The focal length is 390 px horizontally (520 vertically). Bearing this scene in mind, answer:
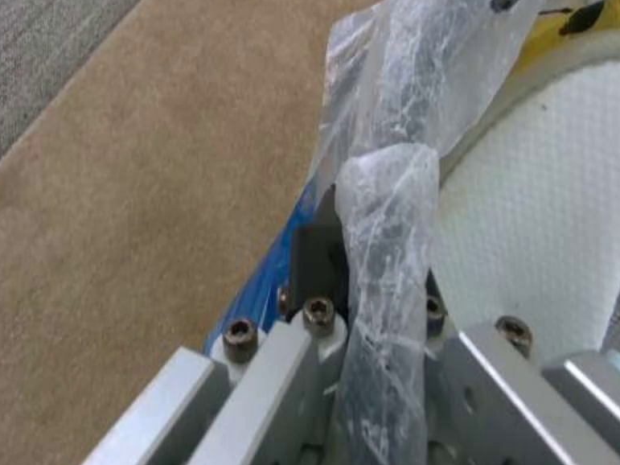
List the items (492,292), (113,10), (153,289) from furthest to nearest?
(113,10) → (153,289) → (492,292)

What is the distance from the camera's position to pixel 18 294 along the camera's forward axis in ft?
1.31

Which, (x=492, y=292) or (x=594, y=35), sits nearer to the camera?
(x=594, y=35)

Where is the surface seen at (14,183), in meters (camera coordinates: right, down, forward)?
(-0.333, -0.041, 0.442)

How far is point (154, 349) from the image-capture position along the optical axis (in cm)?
40.2

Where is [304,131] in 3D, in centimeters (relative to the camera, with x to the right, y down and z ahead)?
(-0.7, -10.4, 53.5)

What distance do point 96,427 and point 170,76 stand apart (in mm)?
338

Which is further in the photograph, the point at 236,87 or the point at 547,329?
the point at 236,87

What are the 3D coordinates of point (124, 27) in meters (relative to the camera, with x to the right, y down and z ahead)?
(-0.264, -0.218, 0.551)

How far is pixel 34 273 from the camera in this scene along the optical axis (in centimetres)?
40.9

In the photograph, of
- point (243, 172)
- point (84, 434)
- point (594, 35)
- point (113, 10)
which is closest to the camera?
point (594, 35)

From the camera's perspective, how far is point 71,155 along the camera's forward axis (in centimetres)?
46.5

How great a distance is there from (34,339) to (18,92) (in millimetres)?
256

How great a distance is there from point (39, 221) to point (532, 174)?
0.48 meters

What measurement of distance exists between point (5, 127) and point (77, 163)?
100mm

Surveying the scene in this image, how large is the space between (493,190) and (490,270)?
0.077 ft

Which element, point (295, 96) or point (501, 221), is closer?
point (501, 221)

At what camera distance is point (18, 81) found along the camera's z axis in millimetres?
497

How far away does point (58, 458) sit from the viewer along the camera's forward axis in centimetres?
35.5

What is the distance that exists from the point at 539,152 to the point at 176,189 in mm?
410

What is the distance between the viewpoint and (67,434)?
0.36 metres

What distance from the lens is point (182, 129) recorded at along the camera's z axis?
1.648 ft

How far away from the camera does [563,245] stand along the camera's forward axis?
141 millimetres
